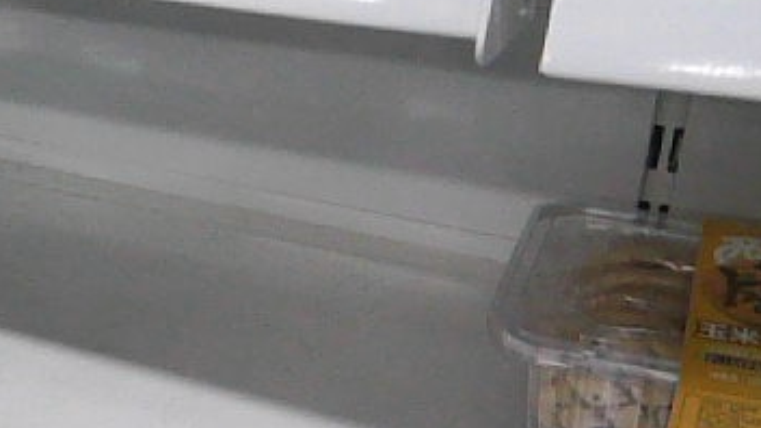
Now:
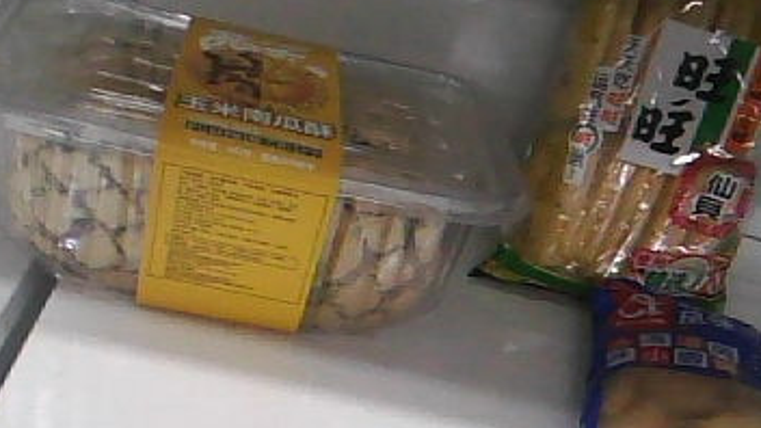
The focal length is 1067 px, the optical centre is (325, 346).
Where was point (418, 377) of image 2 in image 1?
out of view
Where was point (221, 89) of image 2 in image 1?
[739, 312]
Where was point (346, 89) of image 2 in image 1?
out of view
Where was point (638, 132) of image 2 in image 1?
out of view
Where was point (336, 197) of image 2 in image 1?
out of view
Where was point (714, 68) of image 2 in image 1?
out of view
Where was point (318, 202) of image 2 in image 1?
out of view
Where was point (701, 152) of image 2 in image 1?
out of view
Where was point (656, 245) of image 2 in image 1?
out of view
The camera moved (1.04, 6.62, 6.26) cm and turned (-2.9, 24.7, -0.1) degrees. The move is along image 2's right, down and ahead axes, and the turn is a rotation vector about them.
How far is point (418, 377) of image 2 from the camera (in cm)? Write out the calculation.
Match in image 1: out of view, so can't triangulate
Depth by eye ≈ 47.5 cm
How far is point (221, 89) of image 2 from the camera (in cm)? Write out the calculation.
Match in image 1: (739, 312)
Lens distortion: small
Corrected for the turn = (739, 312) rotated by (2.9, -24.7, 0.1) degrees = (260, 261)
Shift in y = 261 − 89 = 172 px
Pixels from centre = 261 − 346 = -85 px
Depth = (focal length × move down − pixels from centre × move ahead) ÷ shift = (1067 × 6.62 − (-85) × 6.26) ÷ 172 = (7063.54 − (-532.1)) ÷ 172 = 7595.64 ÷ 172 = 44.2 cm
